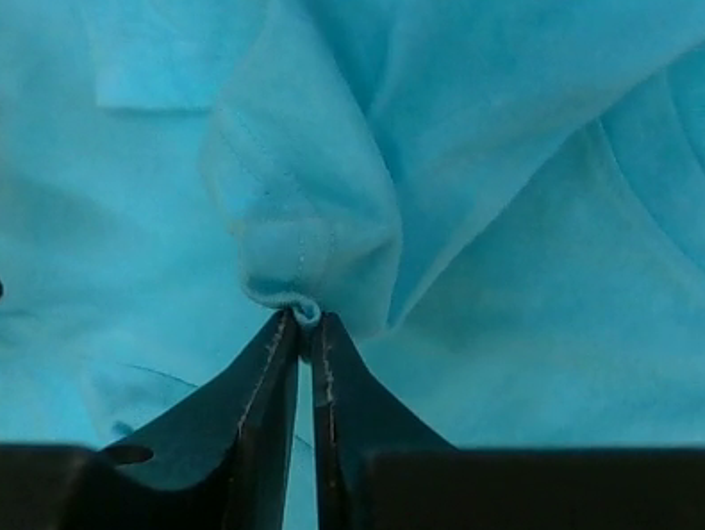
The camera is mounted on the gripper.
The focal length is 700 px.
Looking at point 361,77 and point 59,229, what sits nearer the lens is point 361,77.
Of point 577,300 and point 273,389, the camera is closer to point 273,389.
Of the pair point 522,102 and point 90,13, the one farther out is point 90,13.
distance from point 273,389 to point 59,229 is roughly 15.0 cm
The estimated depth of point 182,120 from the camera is 19.9 cm.
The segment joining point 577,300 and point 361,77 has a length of 8.0 cm.
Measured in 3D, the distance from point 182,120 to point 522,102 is 9.6 cm.
